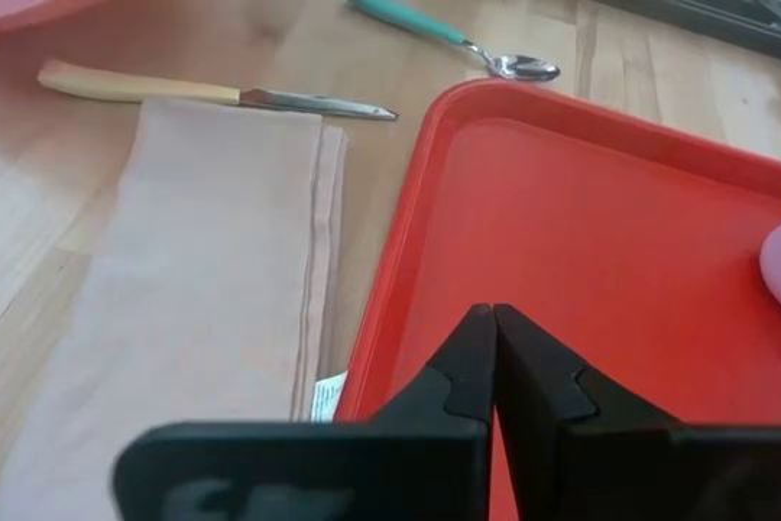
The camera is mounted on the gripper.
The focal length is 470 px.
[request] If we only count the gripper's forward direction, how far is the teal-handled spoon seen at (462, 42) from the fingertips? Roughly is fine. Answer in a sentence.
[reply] In the gripper's forward direction, the gap from the tips to the teal-handled spoon seen at (462, 42) measures 34 cm.
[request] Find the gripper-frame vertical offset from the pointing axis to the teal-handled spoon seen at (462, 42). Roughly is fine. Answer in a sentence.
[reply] For the arm to point straight at the teal-handled spoon seen at (462, 42), its up/down shift in the tool frame is 9 cm up.
